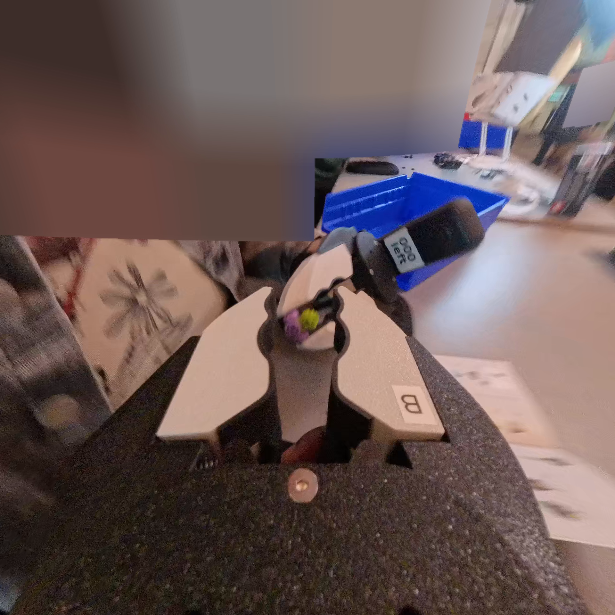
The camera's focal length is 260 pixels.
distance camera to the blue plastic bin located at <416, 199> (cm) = 61
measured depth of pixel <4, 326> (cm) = 13
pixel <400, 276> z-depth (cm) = 40
